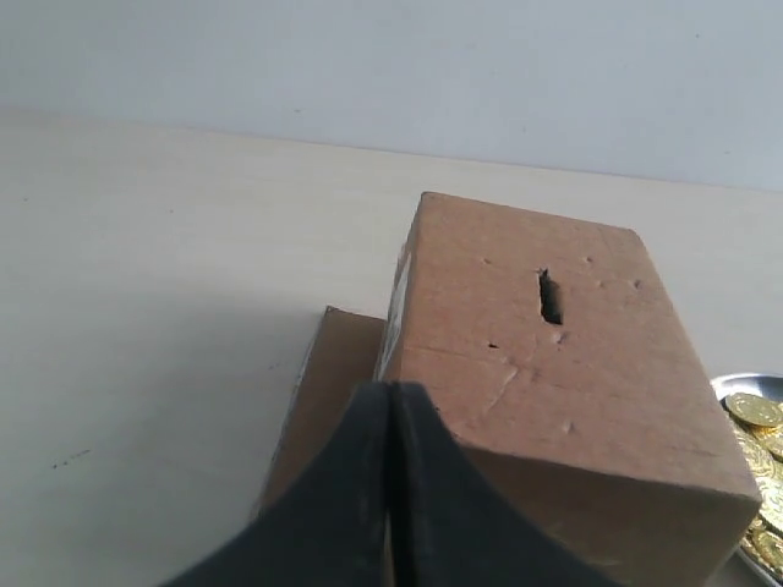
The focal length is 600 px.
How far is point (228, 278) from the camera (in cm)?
44.7
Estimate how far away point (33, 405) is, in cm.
33.0
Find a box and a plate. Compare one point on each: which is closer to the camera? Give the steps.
Box: at (536, 327), depth ≈ 27.1 cm
Plate: at (756, 384), depth ≈ 41.3 cm
Compare the depths: 27.1 < 41.3
Closer to the camera: box
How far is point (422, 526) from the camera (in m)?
0.070
